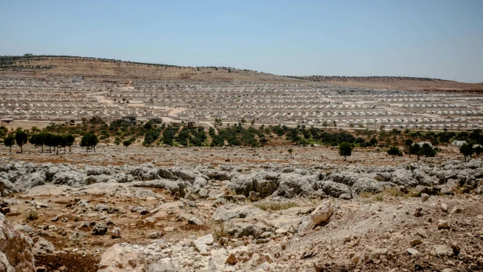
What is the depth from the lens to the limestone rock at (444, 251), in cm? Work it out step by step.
Opposite edges: (433, 251), (453, 251)
True size parallel to the image plane ≈ 33.5 cm
Size in pixels = 453 - 433 = 20 px
Focal length ≈ 310 px
Distance from the camera = focal length · true size / size in pixels = 310 · 33.5 / 20 = 519.2 cm
